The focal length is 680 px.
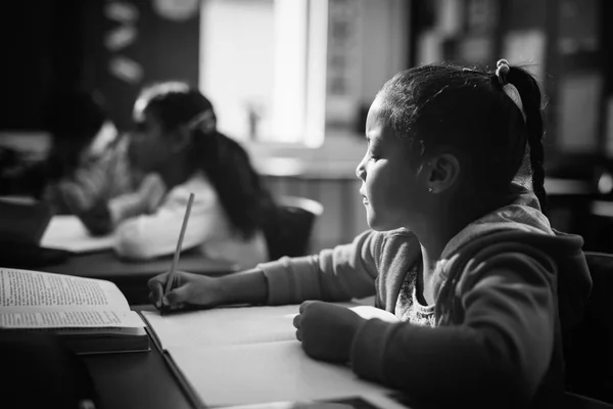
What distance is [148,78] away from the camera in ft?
15.5

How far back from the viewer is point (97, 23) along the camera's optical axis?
4.59 meters

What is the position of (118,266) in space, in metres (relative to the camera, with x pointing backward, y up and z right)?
(-1.31, -0.12, -0.36)

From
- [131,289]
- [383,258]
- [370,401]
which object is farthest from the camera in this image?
[131,289]

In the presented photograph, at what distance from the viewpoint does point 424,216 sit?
0.80 metres

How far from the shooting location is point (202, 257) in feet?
4.87

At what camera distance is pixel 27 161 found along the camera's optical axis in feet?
11.1

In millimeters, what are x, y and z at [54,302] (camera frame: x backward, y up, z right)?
(-846, -122, -315)

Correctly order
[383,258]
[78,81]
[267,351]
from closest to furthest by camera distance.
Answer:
[267,351] → [383,258] → [78,81]

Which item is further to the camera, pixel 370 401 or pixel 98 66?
pixel 98 66

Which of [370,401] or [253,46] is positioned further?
[253,46]

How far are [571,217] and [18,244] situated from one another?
6.79 feet

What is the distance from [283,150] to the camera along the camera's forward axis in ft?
17.4

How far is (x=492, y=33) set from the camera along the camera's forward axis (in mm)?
4836

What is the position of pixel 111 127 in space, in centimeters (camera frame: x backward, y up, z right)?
(-372, 42, -107)

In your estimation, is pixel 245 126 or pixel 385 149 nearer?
pixel 385 149

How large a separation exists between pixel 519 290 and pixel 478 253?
3.3 inches

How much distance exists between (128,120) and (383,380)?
433 centimetres

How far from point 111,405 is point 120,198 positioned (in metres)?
2.09

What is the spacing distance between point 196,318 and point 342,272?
252 mm

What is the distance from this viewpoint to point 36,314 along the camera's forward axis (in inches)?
30.9

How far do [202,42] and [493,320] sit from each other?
14.9 feet

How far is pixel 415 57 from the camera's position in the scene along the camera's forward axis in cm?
563
